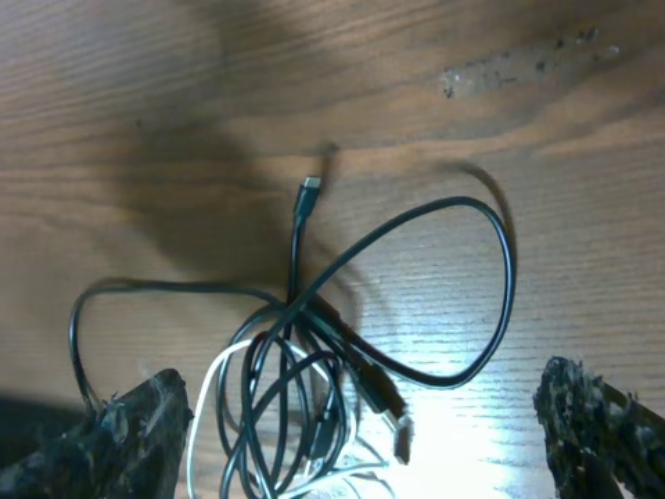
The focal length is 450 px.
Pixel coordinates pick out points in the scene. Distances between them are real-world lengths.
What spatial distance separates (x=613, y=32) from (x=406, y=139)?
0.349 ft

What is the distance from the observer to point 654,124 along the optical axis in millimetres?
197

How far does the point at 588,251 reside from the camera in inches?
8.40

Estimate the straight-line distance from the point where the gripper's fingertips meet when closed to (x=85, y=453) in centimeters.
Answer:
4.9

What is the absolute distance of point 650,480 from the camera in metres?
0.057

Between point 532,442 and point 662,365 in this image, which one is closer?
point 532,442

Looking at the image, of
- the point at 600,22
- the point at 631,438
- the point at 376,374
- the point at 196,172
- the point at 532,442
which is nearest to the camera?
the point at 631,438

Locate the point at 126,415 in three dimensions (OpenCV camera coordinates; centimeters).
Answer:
(-3.5, 2.8, 7.8)

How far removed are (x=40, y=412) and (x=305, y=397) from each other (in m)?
0.142

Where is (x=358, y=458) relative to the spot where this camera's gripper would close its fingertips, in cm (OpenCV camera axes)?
(1.2, 9.2, 17.8)

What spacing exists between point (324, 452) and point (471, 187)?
0.582 feet

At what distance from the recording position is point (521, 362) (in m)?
0.231

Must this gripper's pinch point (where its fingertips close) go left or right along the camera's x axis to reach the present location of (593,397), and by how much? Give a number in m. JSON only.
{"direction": "right", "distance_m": 0.041}

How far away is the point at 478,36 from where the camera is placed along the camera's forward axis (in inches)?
8.73

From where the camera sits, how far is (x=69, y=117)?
332 mm

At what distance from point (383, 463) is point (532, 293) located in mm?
134

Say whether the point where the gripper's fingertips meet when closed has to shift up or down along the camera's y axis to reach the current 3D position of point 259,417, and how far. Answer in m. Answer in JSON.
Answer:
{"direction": "down", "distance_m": 0.076}

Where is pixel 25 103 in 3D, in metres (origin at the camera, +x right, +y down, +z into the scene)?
(-0.233, -0.111, 0.348)

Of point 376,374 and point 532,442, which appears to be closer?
point 532,442

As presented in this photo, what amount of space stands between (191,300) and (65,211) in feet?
0.419

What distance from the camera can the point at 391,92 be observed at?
24.1 cm

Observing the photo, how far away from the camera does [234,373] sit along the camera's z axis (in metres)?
0.301

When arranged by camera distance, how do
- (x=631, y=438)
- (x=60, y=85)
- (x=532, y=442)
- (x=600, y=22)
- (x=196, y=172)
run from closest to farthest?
(x=631, y=438)
(x=532, y=442)
(x=600, y=22)
(x=196, y=172)
(x=60, y=85)

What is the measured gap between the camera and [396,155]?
9.61 inches

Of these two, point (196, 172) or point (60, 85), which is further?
point (60, 85)

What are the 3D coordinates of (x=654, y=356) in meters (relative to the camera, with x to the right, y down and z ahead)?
(0.154, 0.051, 0.207)

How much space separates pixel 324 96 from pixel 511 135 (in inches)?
4.13
